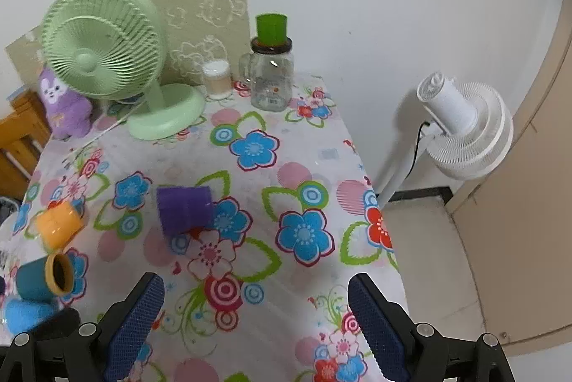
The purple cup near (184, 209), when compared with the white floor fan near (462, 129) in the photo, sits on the left.
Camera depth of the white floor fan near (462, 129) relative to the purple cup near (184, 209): farther.
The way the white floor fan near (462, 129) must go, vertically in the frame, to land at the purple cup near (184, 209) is down.
